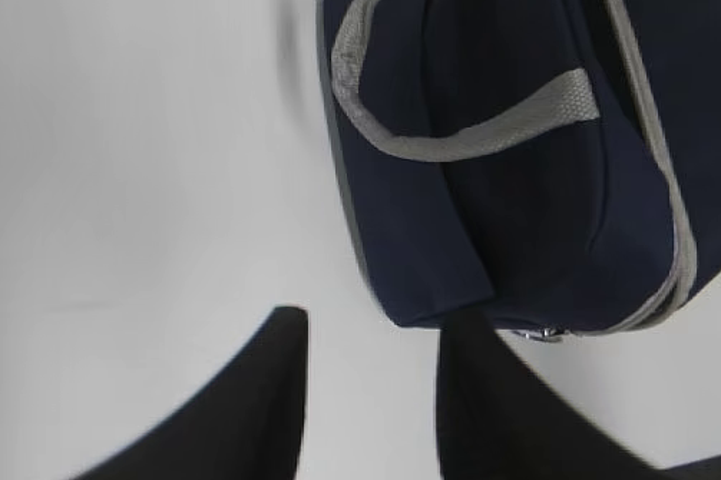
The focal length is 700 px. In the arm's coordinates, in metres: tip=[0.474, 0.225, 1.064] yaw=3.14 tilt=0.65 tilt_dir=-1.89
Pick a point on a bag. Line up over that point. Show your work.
Bag: at (554, 119)
Spot straight below the gripper: (251, 382)
Offset right in the picture ~ 0.104 m
Offset up in the picture ~ 0.105 m
Picture right, in the arm's axes = (cos(yaw), sin(yaw)) = (cos(3.14), sin(3.14)) = (-1.000, 0.002)
Picture up, in the arm's axes = (-sin(yaw), cos(yaw)) = (-0.002, -1.000)
Move = offset right * picture right + offset up * picture up = 0.104 * (-1.000, 0.002) + 0.105 * (-0.002, -1.000) = (-0.104, -0.105) m
New position = tip + move = (0.474, 0.225) + (-0.104, -0.105) = (0.370, 0.120) m
Length of the move = sqrt((-0.104)**2 + (-0.105)**2) = 0.148 m
Lined up to begin with (within 0.02 m)? 0.148 >= 0.02, so no
